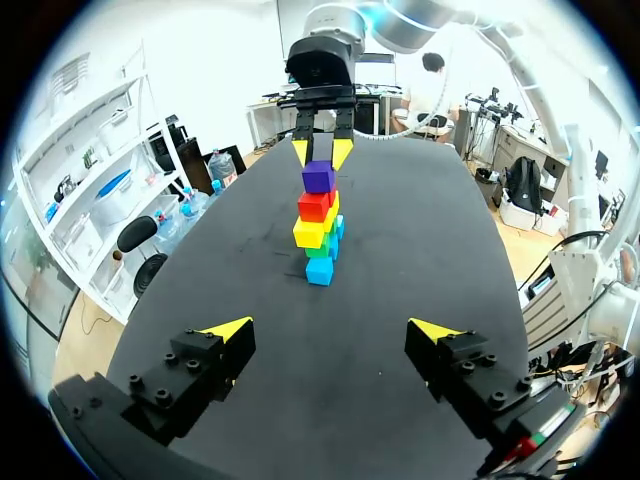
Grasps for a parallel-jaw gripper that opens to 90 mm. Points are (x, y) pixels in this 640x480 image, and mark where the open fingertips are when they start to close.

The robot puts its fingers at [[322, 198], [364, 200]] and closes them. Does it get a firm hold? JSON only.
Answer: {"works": false, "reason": "blocked"}

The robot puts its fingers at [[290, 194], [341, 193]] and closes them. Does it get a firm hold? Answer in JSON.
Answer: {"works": true}

